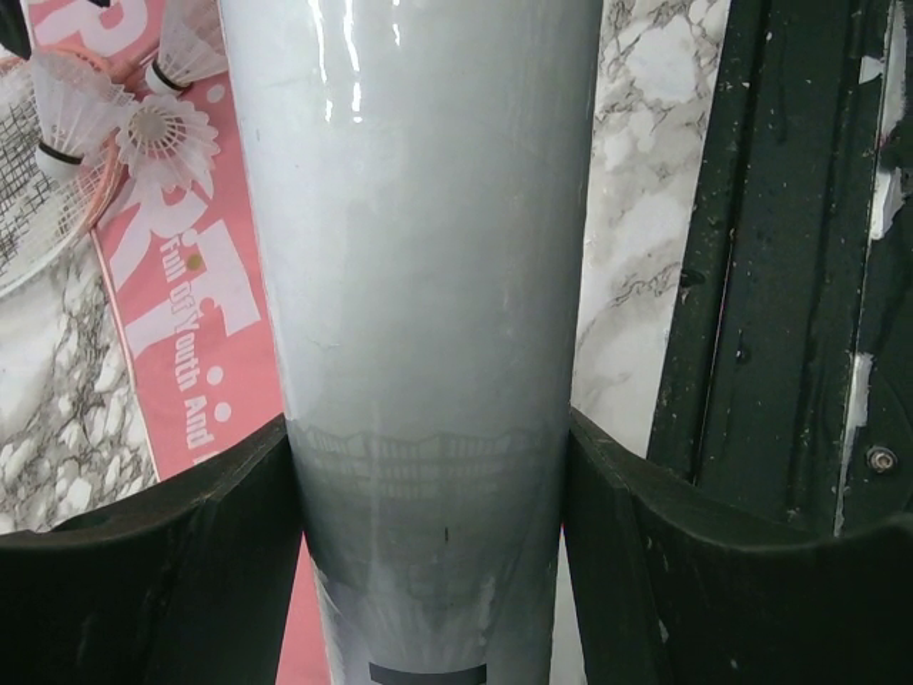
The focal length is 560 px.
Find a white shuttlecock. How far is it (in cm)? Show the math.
Pixel: (166, 139)
Edge pixels: (119, 131), (214, 154)
Size in the image = sqrt((214 - 119)^2 + (154 - 131)^2) = 98 px
Actual size ≈ 6.8 cm
Depth = focal length * actual size / size in the image = 560 * 6.8 / 98 = 38.9 cm
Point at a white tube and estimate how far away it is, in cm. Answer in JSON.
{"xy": [417, 129], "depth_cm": 7.8}
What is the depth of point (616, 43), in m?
0.338
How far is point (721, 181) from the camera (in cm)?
30.6
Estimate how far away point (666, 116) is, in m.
0.320
